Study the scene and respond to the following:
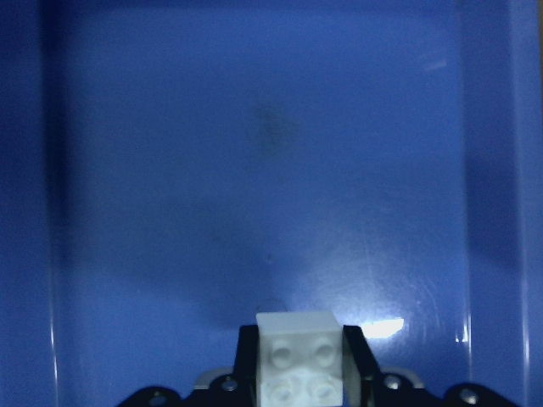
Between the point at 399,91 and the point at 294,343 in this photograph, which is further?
the point at 399,91

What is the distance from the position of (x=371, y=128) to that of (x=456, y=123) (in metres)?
0.048

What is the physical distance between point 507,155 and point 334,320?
12.7 cm

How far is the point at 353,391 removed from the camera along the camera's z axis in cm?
13.2

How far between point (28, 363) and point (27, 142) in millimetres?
98

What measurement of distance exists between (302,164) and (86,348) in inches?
5.53

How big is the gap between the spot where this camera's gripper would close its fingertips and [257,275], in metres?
0.049

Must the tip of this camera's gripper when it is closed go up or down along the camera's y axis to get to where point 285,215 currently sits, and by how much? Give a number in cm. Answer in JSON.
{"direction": "up", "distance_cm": 5.2}

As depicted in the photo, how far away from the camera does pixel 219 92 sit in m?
0.197

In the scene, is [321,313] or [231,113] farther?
[231,113]

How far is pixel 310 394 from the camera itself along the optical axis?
0.144m

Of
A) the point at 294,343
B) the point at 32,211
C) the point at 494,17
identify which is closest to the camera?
the point at 294,343

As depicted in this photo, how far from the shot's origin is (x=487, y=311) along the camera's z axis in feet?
0.696

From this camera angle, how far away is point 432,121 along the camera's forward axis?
0.209 m

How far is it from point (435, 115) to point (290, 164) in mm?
83

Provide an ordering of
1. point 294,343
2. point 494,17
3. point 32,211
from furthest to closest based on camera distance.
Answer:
point 494,17, point 32,211, point 294,343

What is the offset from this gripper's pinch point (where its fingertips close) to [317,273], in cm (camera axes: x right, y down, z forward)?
(1.0, -2.2, 4.3)

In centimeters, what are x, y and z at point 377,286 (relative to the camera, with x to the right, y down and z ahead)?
(5.4, 4.4, 20.7)

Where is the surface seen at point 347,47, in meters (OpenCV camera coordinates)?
(0.037, -0.081, 0.204)

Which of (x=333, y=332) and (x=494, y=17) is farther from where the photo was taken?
(x=494, y=17)

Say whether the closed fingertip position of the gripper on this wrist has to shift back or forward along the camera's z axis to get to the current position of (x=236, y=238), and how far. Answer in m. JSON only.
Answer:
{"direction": "forward", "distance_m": 0.038}

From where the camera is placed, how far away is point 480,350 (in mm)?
214

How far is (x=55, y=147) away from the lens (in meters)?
0.187

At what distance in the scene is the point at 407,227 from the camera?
209mm

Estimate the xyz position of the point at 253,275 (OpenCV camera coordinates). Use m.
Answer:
(-0.011, 0.037, 0.200)

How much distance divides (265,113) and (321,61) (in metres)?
0.040

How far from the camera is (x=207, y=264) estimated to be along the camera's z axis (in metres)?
0.197
